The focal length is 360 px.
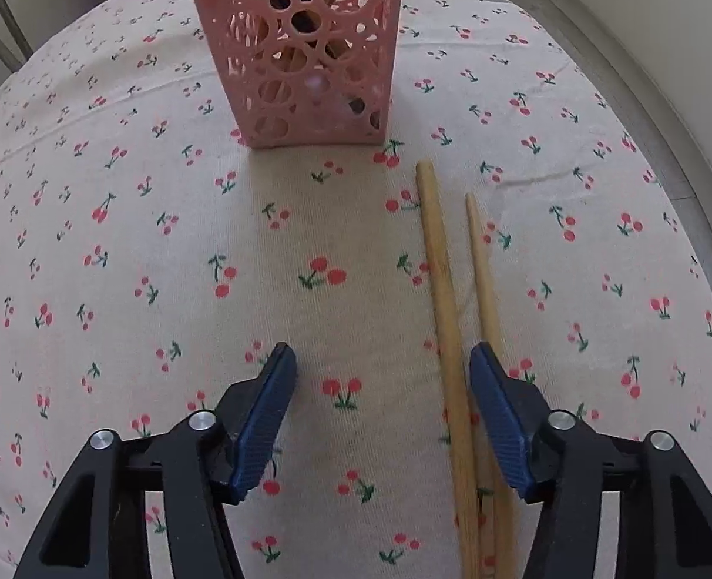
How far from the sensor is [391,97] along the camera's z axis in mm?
167

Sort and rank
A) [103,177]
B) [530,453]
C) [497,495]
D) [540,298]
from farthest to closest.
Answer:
[103,177], [540,298], [497,495], [530,453]

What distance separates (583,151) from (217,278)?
0.190 metres

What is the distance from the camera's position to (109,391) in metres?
0.124

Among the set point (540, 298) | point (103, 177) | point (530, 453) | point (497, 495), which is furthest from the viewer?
point (103, 177)

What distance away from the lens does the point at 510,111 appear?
0.164m

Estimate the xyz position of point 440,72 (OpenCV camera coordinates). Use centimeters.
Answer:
(4.6, -12.2, 17.4)

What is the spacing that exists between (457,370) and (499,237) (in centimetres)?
5.8

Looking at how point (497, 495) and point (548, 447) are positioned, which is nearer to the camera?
point (548, 447)

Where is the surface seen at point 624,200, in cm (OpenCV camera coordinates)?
(13.7, -4.3, 14.5)

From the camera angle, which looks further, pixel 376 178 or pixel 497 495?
pixel 376 178

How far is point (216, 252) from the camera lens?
0.466 ft

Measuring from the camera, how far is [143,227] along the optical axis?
0.483ft

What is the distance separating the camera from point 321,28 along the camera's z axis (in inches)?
3.78

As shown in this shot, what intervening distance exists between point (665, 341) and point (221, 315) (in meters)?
0.195

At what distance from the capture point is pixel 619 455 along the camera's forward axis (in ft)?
0.198

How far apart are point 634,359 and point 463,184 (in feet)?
0.362

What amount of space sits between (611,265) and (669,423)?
8.2 cm

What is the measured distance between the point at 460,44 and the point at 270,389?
0.720 feet

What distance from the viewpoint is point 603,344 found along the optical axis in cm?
12.4

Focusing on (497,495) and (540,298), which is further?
(540,298)

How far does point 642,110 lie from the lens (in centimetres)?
50.8

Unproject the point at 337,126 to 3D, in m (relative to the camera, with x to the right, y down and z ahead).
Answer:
(-0.009, -0.070, 0.146)
